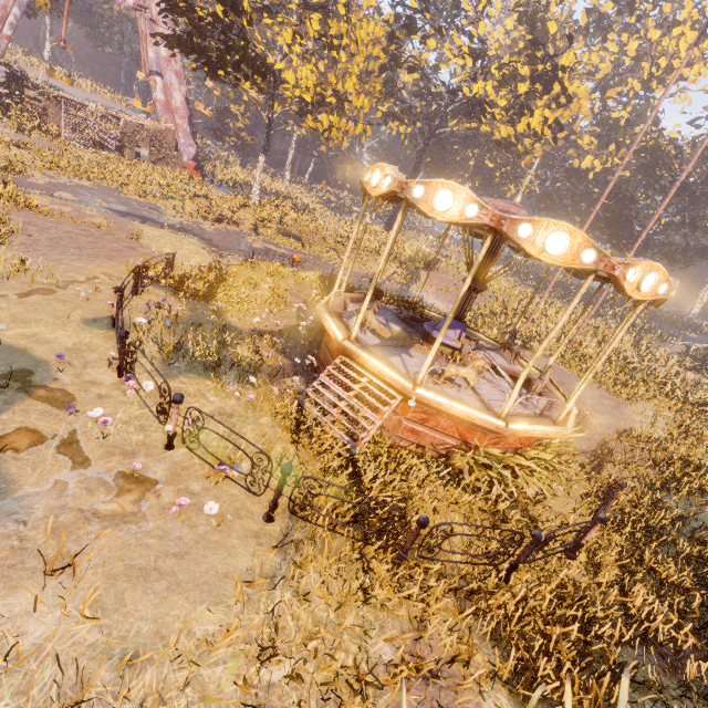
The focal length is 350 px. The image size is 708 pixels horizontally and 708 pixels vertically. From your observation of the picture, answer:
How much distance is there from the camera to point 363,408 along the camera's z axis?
24.5 ft

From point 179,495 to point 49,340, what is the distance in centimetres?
452

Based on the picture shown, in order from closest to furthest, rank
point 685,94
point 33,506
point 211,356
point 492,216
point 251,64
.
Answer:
1. point 33,506
2. point 492,216
3. point 211,356
4. point 251,64
5. point 685,94

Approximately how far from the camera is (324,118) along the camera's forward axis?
2358cm

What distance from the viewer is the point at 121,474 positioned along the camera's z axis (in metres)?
4.98

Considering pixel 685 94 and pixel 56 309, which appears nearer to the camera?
pixel 56 309

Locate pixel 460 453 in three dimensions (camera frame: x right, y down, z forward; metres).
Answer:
(2.42, 2.24, 8.02)

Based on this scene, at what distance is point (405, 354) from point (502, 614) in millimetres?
5639

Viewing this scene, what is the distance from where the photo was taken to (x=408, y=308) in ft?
45.3

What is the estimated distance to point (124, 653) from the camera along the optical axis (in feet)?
11.0

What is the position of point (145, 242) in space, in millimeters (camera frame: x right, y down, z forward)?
(-7985, -4257, 13555)

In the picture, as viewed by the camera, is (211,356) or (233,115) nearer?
(211,356)

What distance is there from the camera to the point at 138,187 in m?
23.3

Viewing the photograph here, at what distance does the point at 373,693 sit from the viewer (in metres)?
3.93

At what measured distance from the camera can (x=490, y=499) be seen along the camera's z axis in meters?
7.98

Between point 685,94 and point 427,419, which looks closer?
point 427,419

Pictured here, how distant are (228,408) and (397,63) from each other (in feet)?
116

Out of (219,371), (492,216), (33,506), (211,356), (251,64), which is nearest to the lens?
(33,506)

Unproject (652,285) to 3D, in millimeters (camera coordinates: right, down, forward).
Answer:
(5395, -1231, 6406)

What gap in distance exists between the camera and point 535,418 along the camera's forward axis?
8281 millimetres

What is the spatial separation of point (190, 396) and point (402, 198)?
263 inches

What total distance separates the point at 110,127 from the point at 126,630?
38825mm

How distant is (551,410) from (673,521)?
3.65 meters
